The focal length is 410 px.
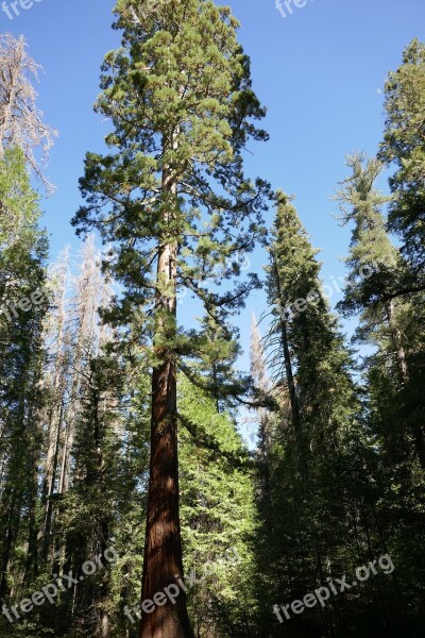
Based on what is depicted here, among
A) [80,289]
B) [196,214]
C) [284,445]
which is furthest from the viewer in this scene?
[80,289]

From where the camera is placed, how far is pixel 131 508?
1445cm

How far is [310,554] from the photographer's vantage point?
10.8 metres

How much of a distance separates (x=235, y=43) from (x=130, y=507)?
47.0ft

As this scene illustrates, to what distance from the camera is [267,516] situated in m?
19.1

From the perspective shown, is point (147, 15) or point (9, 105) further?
point (9, 105)

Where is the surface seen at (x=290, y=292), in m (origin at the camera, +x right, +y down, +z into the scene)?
(3.89, -1.30, 20.39)

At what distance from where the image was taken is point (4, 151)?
13.8 metres

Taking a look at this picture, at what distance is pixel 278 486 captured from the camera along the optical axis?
16.2 metres

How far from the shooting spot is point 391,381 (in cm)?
1830

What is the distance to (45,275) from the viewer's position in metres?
17.0

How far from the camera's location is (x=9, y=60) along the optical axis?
14.3m

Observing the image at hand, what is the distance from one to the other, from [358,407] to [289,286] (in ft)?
22.4

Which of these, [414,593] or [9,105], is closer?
[414,593]

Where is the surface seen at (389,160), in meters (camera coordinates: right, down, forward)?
(7.34, -6.59, 17.02)

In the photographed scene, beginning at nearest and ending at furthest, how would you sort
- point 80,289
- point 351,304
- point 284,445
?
point 351,304 → point 284,445 → point 80,289

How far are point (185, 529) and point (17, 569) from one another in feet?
45.3

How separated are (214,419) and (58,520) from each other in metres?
7.10

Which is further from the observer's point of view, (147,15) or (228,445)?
(228,445)

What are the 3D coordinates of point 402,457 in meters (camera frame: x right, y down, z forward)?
(5.57, 4.08, 12.05)

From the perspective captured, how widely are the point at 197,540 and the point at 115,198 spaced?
12094 millimetres

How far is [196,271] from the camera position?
8.11 meters

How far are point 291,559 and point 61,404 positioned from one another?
1340 centimetres
